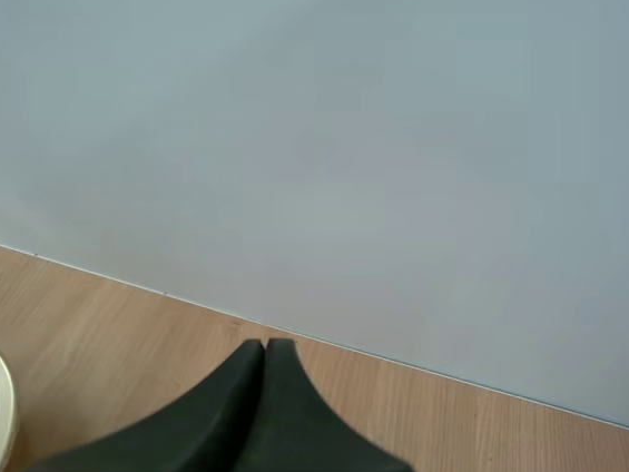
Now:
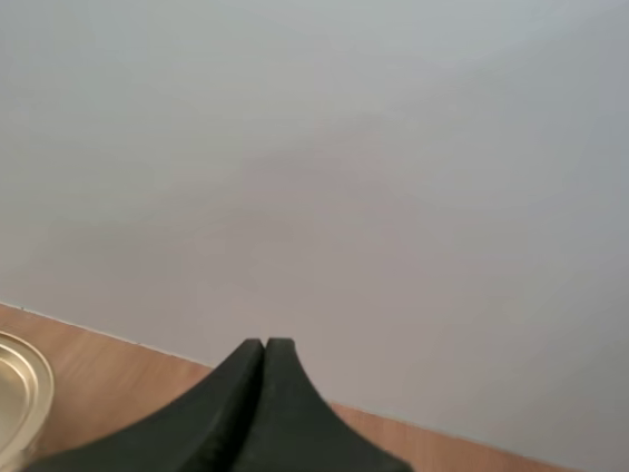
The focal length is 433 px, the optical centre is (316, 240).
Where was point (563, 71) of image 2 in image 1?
out of view
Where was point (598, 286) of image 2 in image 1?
out of view
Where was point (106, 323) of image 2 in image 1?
[126, 269]
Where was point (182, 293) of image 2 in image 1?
[196, 241]
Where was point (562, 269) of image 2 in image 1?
out of view
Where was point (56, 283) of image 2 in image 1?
[57, 227]
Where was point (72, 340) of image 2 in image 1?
[90, 294]
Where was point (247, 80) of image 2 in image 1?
out of view
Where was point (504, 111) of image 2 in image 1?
out of view
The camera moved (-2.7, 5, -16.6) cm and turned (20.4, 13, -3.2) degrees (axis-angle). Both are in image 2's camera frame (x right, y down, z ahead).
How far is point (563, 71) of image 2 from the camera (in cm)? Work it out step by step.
In image 1: out of view, so can't triangulate
Depth by eye ≈ 32.2 cm
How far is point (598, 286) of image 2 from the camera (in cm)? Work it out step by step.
In image 1: out of view, so can't triangulate
Depth by eye ≈ 38.9 cm
